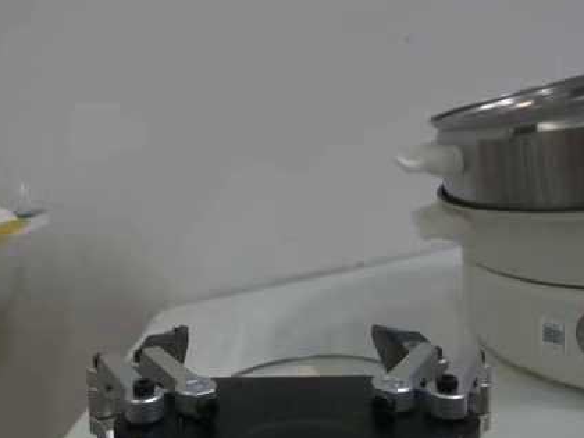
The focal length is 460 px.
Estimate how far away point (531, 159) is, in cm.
31.5
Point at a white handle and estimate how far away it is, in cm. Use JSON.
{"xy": [437, 159], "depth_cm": 38.5}
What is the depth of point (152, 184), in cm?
75.2
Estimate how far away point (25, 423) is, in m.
0.888
